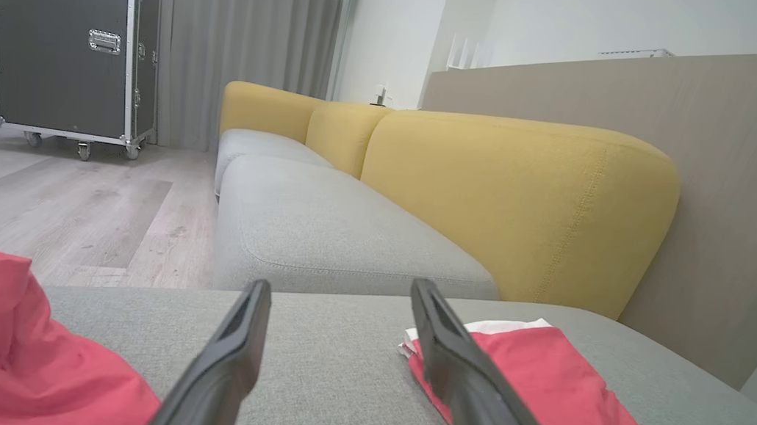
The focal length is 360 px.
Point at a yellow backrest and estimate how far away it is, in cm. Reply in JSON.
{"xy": [548, 195], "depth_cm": 73.6}
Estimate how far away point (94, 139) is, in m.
2.105
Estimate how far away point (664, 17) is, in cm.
103.4
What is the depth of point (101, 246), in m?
1.203
